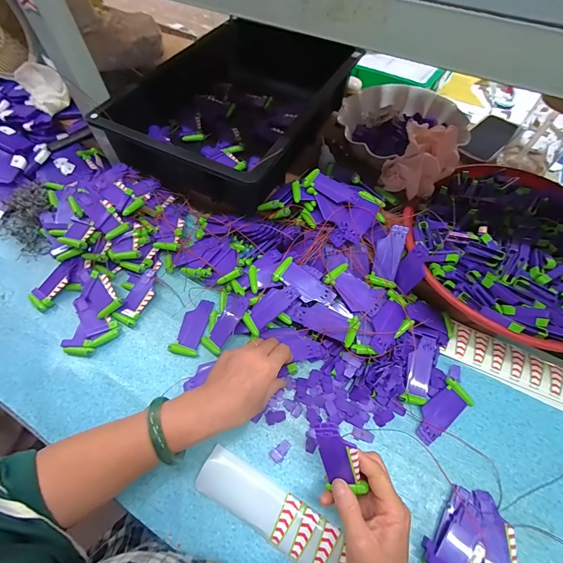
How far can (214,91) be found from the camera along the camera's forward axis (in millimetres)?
653

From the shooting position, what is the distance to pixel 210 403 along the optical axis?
1.070ft

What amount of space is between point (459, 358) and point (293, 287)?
0.837ft

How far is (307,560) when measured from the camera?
1.056 feet

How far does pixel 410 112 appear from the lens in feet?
1.980

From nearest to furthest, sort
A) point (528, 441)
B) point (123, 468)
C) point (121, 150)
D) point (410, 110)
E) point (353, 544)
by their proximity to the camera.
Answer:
point (353, 544) < point (123, 468) < point (528, 441) < point (121, 150) < point (410, 110)

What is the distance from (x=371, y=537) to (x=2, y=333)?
0.559 m

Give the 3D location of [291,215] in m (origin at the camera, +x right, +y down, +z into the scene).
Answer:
(0.015, -0.105, 0.476)

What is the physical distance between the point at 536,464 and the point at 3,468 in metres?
0.583

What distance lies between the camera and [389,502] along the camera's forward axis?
283mm

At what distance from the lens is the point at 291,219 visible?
18.80 inches

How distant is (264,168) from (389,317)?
266mm

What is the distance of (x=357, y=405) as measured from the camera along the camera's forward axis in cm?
40.0

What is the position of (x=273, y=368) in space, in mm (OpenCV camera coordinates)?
(-9, 101, 352)

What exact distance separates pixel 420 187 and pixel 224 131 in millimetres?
372

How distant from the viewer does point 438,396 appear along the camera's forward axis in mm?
402

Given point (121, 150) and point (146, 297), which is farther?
point (121, 150)

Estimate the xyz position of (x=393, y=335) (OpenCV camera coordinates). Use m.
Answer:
(0.151, 0.073, 0.406)

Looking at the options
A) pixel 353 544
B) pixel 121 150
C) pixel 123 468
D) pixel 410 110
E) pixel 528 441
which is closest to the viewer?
pixel 353 544

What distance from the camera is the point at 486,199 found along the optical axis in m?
0.476

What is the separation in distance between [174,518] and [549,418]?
48.5 centimetres

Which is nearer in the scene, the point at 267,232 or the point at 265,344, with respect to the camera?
the point at 265,344

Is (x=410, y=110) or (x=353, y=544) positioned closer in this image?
(x=353, y=544)
